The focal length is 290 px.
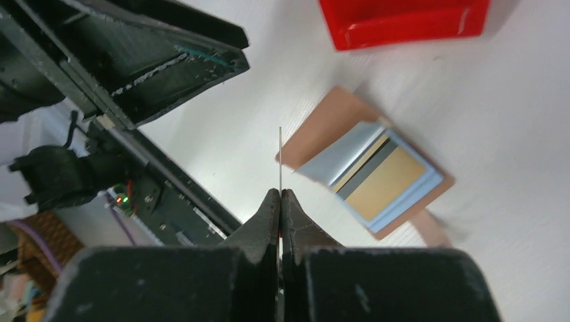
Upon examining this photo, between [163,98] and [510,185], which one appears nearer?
[163,98]

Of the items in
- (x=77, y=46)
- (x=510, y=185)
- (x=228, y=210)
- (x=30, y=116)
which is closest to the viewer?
(x=77, y=46)

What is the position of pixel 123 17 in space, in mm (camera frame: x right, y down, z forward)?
(-81, -73, 145)

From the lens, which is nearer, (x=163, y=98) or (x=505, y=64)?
(x=163, y=98)

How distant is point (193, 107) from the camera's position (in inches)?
16.34

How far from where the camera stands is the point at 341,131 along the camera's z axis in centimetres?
29.6

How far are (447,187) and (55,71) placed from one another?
321 mm

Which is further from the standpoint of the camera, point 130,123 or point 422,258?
point 130,123

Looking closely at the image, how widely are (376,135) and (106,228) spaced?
0.571m

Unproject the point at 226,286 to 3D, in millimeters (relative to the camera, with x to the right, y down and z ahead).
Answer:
(-6, 14, 32)

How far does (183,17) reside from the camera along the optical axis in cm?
19.0

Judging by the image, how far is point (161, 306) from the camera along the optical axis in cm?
3.0

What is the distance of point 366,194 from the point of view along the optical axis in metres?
0.315

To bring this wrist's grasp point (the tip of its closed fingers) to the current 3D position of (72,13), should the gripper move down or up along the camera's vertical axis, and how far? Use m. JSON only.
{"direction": "up", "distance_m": 0.091}

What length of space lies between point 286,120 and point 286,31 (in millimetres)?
101

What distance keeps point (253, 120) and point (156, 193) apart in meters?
0.232

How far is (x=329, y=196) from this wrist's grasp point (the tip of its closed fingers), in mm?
209

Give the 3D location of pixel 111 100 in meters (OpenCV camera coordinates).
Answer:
(-0.097, -0.035, 0.162)

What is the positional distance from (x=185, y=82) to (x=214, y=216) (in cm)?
30.3

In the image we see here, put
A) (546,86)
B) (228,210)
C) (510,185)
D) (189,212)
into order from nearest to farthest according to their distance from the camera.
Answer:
(546,86) < (510,185) < (228,210) < (189,212)

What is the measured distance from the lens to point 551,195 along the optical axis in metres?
0.250

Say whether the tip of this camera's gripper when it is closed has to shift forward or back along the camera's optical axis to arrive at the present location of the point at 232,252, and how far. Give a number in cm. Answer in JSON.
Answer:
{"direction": "back", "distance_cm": 11.5}

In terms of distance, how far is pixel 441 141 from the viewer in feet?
0.918

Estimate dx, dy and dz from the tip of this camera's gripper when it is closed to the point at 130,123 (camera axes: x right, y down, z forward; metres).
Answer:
(-0.090, -0.040, 0.023)

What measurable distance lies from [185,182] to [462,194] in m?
0.375

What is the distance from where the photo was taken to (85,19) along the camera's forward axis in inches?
5.80

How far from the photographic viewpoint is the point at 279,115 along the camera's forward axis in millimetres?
355
